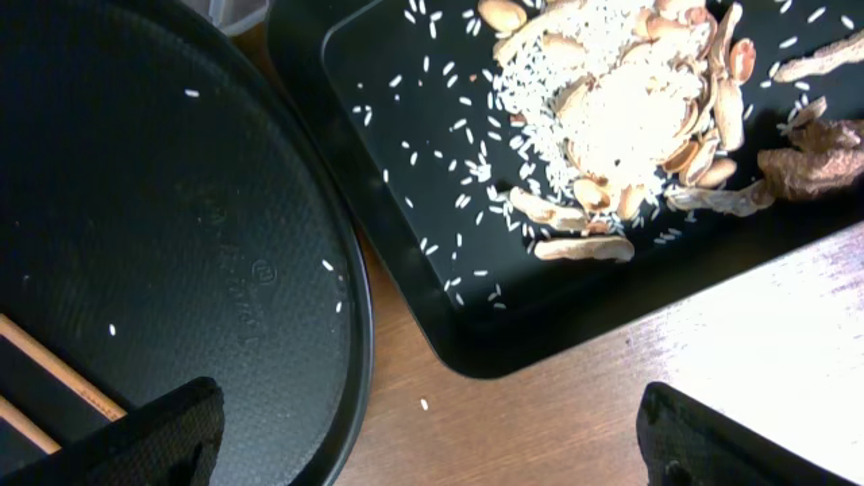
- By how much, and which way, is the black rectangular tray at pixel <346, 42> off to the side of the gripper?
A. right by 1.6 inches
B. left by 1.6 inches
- B
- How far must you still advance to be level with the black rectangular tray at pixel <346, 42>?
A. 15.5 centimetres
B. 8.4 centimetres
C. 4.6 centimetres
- A
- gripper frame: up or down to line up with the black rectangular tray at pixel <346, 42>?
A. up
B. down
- A
